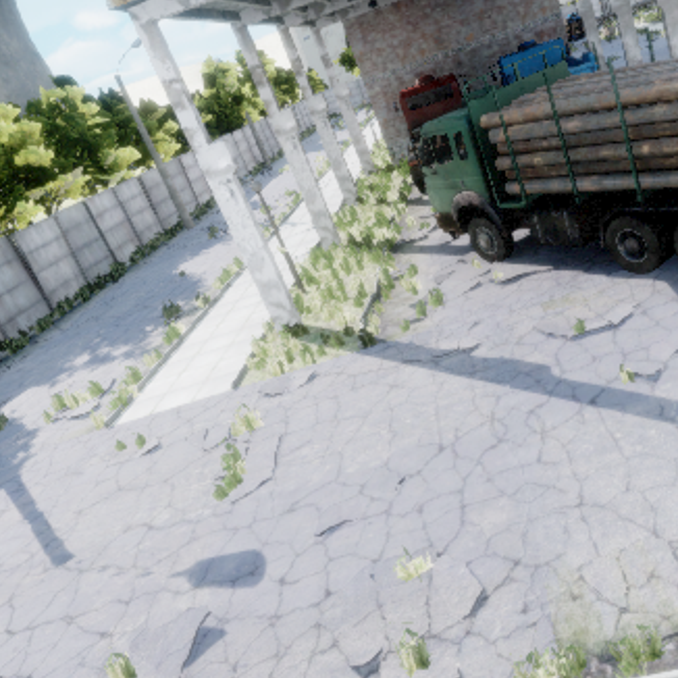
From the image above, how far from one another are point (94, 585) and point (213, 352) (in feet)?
27.2

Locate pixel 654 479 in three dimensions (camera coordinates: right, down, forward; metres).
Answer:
(3.75, 1.66, 7.46)

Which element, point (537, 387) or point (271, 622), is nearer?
point (271, 622)

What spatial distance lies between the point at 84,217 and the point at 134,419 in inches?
845

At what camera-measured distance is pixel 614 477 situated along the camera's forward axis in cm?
779

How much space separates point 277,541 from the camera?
379 inches

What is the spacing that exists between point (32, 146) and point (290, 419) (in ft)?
87.1

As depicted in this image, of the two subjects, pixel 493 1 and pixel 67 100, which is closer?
pixel 493 1

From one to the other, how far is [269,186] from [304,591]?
40.7 metres

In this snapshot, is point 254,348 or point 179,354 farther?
point 179,354

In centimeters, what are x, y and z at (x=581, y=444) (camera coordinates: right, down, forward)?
(329, 140, 861)

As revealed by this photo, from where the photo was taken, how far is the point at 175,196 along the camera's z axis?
39996mm

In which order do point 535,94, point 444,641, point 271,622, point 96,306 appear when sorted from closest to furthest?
point 444,641 → point 271,622 → point 535,94 → point 96,306

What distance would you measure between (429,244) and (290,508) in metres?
11.4

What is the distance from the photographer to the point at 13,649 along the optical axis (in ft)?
32.9

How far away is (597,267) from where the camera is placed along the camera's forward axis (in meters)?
13.4

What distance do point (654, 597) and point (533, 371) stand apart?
16.5ft

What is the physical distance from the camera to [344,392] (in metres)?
13.0

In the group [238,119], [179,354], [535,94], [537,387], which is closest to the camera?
[537,387]

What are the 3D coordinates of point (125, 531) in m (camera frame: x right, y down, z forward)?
(-3.24, 3.01, 11.65)

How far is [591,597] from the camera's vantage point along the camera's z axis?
21.3 ft

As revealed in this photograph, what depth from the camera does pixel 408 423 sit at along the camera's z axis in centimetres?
1097

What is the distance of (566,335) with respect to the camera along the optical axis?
11243 mm
